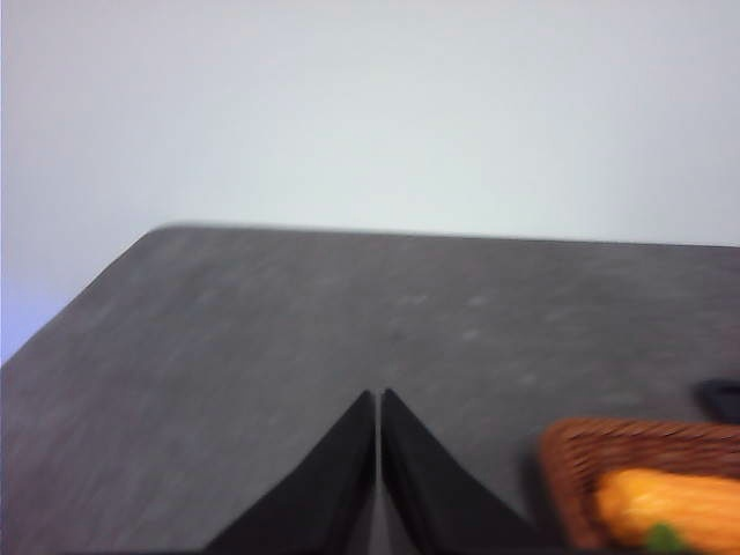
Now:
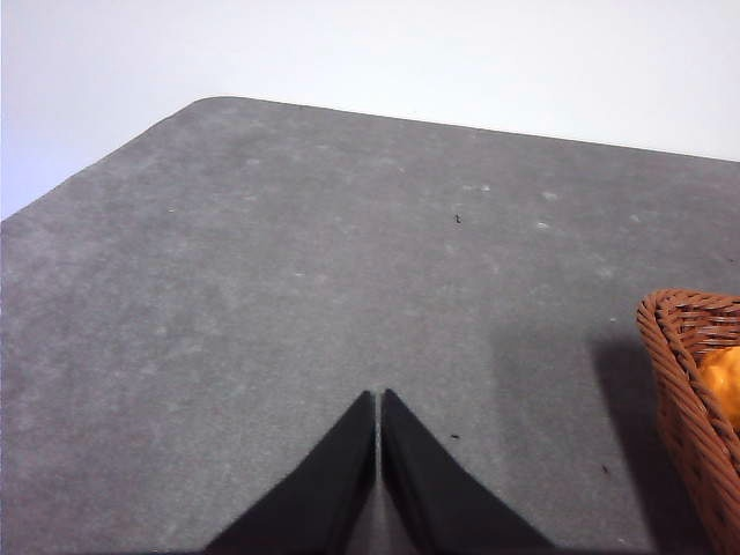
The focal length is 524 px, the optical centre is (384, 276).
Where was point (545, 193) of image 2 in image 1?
[472, 299]
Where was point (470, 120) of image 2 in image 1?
[403, 227]
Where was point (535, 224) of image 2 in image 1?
[465, 335]
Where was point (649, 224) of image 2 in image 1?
[563, 323]
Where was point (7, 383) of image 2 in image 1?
out of view
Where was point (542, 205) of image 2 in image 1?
[471, 312]
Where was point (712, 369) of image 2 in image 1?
[601, 495]
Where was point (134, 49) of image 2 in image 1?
[85, 188]
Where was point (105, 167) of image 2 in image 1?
[65, 319]
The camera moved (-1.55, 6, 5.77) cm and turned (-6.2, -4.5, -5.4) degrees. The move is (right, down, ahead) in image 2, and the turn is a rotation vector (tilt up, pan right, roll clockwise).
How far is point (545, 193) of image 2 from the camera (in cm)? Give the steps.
Match in image 1: (472, 299)
Lens distortion: small
Without the rotation = (472, 299) rotated by (6.2, 4.5, 5.4) degrees = (515, 252)
Parallax in y = 252 - 193 = 59 px
Pixels from centre = 252 - 276 = -24 px
Depth = (focal length × move down - pixels from centre × move ahead) / parallax = (524 × 6 - (-24) × 5.77) / 59 = (3144 - (-138.48)) / 59 = 3282.48 / 59 = 55.6 cm
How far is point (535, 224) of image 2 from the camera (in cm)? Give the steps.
Match in image 1: (465, 335)
Lens distortion: small
Without the rotation = (465, 335) rotated by (6.2, 4.5, 5.4) degrees = (504, 288)
Parallax in y = 288 - 224 = 64 px
Pixels from centre = 288 - 276 = 12 px
Depth = (focal length × move down - pixels from centre × move ahead) / parallax = (524 × 6 - 12 × 5.77) / 64 = (3144 - 69.24) / 64 = 3074.76 / 64 = 48.0 cm
